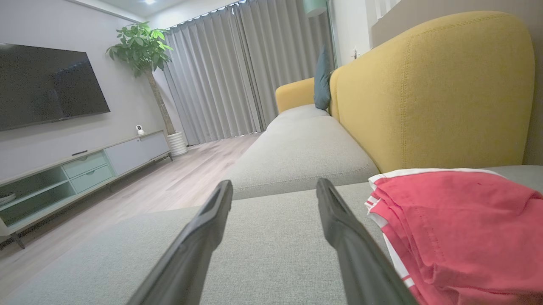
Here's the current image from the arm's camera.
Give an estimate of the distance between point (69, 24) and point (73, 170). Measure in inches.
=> 72.3 in
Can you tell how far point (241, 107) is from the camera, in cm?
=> 385.7 cm
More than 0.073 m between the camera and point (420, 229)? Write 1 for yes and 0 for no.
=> 1
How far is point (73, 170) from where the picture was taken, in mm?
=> 1847 mm
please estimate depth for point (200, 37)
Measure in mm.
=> 3547 mm
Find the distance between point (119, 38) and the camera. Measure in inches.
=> 115.0 in
